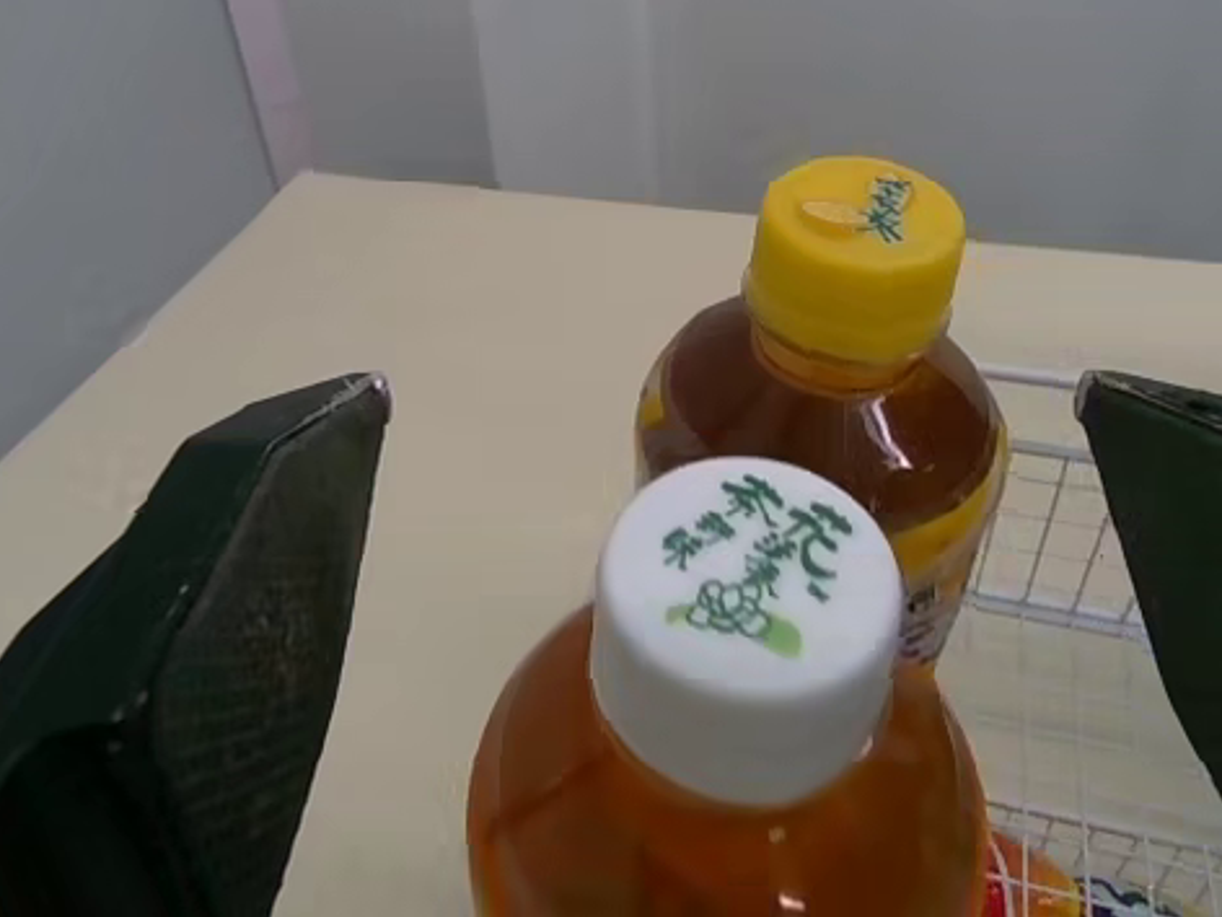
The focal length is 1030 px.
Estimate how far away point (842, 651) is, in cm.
7.3
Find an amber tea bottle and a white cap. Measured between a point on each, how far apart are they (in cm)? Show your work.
Amber tea bottle: at (832, 371), depth ≈ 14.0 cm
White cap: at (752, 591), depth ≈ 7.6 cm
Difference in the image plane ≈ 2.1 cm
Depth difference = 14.0 − 7.6 = 6.4 cm
Total distance = √(difference in the image plane² + depth difference²) = √(2.1² + 6.4²) = 6.7 cm
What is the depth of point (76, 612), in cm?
6.2
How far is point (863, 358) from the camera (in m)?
0.14
